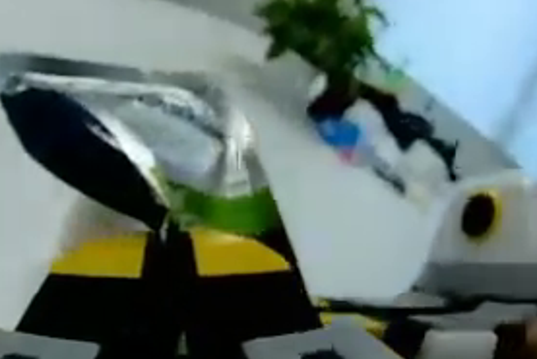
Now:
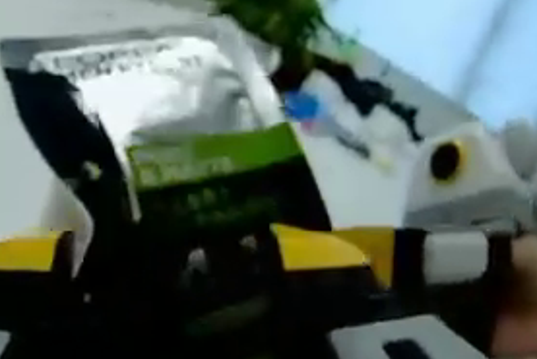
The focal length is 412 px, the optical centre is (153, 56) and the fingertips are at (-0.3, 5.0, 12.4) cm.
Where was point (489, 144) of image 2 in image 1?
[529, 201]
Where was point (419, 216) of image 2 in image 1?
[443, 271]
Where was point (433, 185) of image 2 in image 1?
[462, 240]
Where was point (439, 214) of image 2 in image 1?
[464, 275]
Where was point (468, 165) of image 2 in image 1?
[503, 224]
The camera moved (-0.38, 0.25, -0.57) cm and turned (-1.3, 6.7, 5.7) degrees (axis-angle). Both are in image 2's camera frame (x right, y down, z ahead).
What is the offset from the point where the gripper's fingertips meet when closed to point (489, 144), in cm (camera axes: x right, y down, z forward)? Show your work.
In image 1: (529, 201)
Lens distortion: too large to triangulate
Estimated depth ~ 16.4 cm
Right of the camera ~ 18.3 cm
Down from the camera ~ 4.8 cm
From the fingertips = (right, down, depth) - fingertips = (18.3, 4.8, 16.4) - (-0.3, 5.0, 12.4) = (18.6, -0.2, 4.0) cm
Between the fingers? no
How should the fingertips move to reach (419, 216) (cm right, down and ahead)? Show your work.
In image 1: (443, 271)
Lens distortion: too large to triangulate
Estimated depth ~ 18.6 cm
Right of the camera ~ 15.2 cm
Down from the camera ~ 9.1 cm
From the fingertips = (right, down, depth) - fingertips = (15.2, 9.1, 18.6) - (-0.3, 5.0, 12.4) = (15.5, 4.1, 6.2) cm
Between the fingers? no
